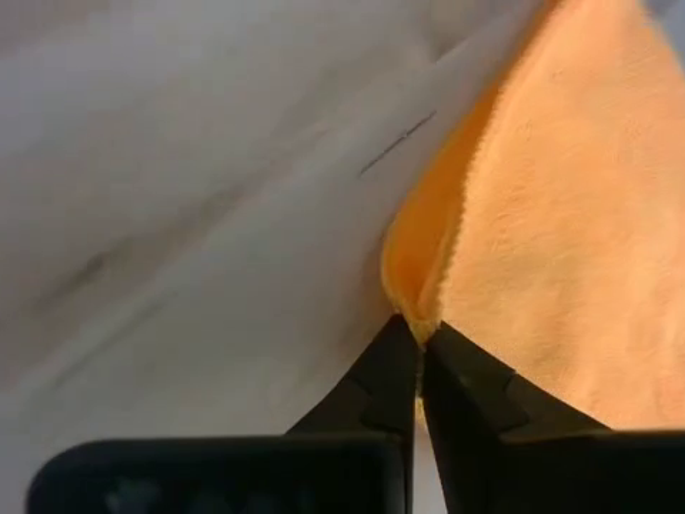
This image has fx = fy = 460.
Q1. Tell me the distance from the viewpoint to the orange towel located at (x=612, y=242).
1. 6.7 inches
2. 3.9 inches
A1. 1

Q2. Give me the direct distance from the orange towel located at (x=612, y=242) to point (x=43, y=256).
1. 1.6 inches
2. 4.3 inches
3. 7.0 inches
4. 2.6 inches
A2. 3

Q3. Find the depth of point (x=113, y=339).
1. 1.2 inches
2. 3.7 inches
3. 2.1 inches
A3. 2

Q4. Give me the depth of point (x=77, y=364).
1. 3.6 inches
2. 6.0 inches
A4. 1

Q5. If you measured from the camera, how much farther would point (x=256, y=140) be than point (x=43, y=256), in inches?
A5. 0.8 inches.

Q6. Which one is closer up, point (x=130, y=427) or point (x=500, y=396)?
1. point (x=500, y=396)
2. point (x=130, y=427)
A6. 1

